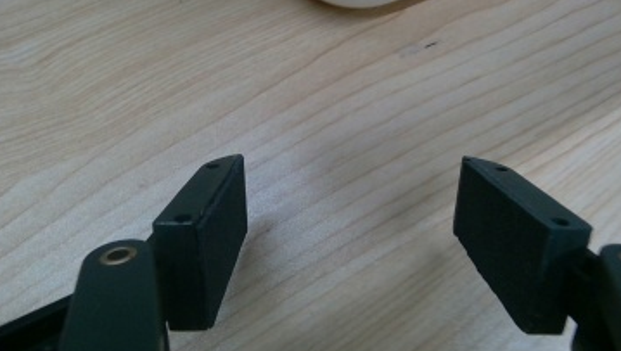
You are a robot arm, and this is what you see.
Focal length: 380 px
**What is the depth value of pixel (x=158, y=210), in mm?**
Roughly 117 mm.

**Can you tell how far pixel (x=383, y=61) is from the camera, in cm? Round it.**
Close to 14 cm.

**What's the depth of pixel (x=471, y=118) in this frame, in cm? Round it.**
Its depth is about 13 cm.

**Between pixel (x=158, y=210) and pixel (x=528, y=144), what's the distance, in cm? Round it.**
Close to 12 cm.

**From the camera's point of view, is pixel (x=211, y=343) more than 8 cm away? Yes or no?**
Yes

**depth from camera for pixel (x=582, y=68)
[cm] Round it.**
I'd say 14 cm.

